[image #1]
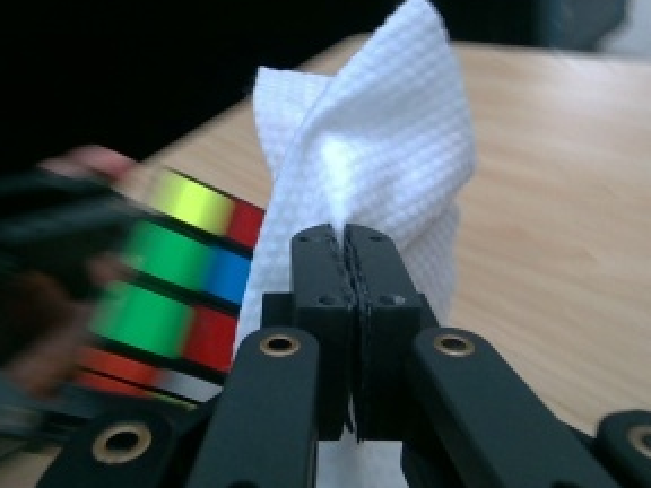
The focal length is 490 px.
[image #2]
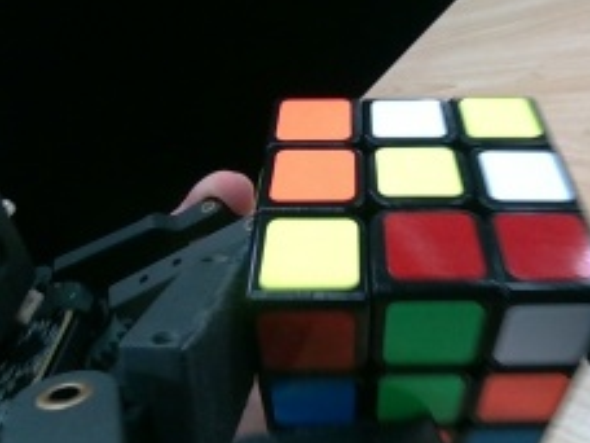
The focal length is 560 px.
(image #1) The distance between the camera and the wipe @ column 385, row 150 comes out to 4.9 inches.
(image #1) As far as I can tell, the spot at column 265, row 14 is 42.4 inches from the camera.
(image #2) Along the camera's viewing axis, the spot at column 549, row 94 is 13.8 inches out.
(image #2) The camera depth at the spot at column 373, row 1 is 43.9 inches.
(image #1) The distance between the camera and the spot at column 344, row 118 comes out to 4.8 inches.
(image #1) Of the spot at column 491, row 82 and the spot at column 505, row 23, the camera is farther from the spot at column 505, row 23.
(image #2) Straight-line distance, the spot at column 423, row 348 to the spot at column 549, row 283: 0.9 inches.
